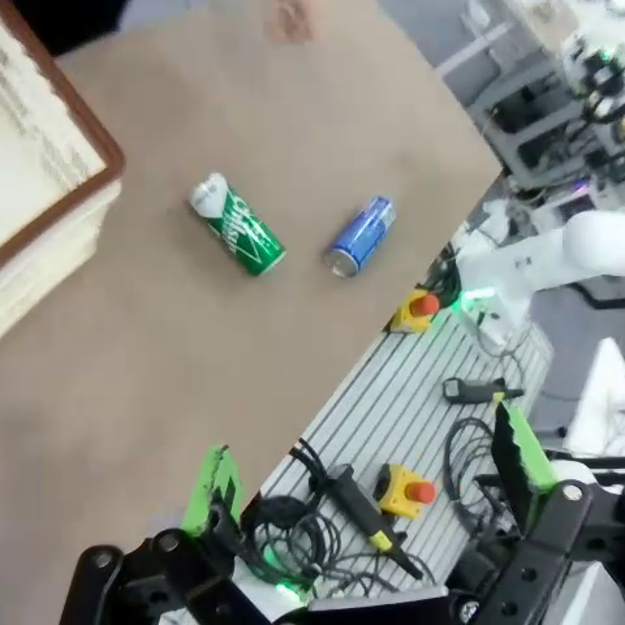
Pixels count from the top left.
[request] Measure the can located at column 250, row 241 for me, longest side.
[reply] About 130 mm.
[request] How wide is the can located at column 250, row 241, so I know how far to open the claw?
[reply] About 48 mm.
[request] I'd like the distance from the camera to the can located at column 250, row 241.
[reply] About 548 mm.
